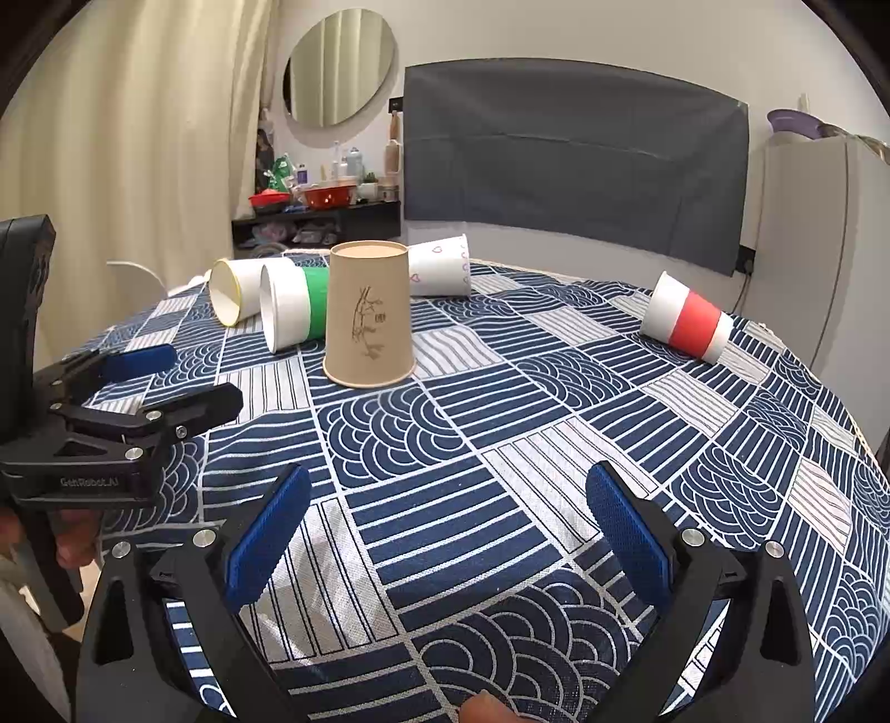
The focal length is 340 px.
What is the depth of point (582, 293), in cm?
41.4
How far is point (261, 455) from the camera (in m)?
0.17
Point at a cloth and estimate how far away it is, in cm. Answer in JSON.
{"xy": [449, 563], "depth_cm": 12.0}
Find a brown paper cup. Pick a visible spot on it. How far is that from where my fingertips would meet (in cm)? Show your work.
Where the fingertips would meet: pixel (446, 465), depth ≈ 12.9 cm
Brown paper cup: pixel (369, 350), depth ≈ 21.2 cm
Ahead = object depth - fingertip depth = 21.2 - 12.9 = 8.3 cm
Right of the fingertips ≈ -4.8 cm
Down from the fingertips ≈ -4.9 cm
Total distance = √(ahead² + right² + down²) = √(8.3² + (-4.8)² + (-4.9)²) = 10.8 cm
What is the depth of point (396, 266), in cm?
19.8
